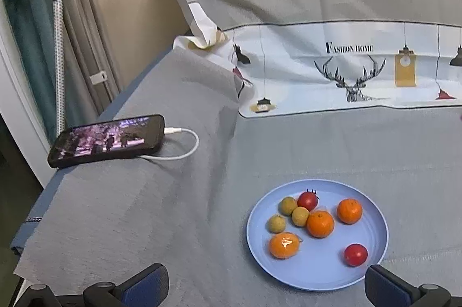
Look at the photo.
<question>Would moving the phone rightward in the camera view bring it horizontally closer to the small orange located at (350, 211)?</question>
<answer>yes</answer>
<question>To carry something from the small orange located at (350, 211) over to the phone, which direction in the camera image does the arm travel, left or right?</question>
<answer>left</answer>
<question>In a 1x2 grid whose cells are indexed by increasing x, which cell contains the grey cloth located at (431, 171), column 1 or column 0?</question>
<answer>column 1</answer>
